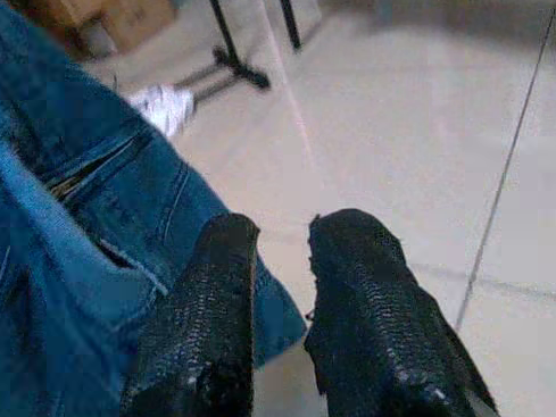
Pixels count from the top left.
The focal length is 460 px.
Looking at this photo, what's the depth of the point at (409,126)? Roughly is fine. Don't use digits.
eight hundred eighty-six millimetres
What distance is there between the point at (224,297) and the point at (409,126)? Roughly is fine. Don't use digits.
eight hundred seventy-six millimetres
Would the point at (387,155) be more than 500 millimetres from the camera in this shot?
yes
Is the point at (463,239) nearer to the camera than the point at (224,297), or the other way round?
the point at (224,297)
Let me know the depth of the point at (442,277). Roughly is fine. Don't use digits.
six hundred thirty-five millimetres
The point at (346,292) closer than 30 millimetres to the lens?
no
